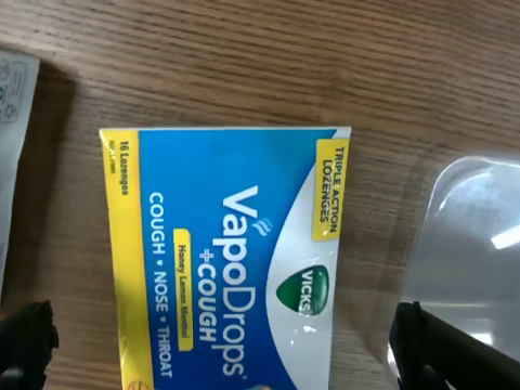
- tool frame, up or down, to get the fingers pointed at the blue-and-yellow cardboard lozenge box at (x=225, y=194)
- up
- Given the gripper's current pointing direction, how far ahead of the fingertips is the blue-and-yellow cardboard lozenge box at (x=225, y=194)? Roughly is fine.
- 3 centimetres
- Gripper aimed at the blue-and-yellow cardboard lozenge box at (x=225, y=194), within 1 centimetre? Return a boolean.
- false
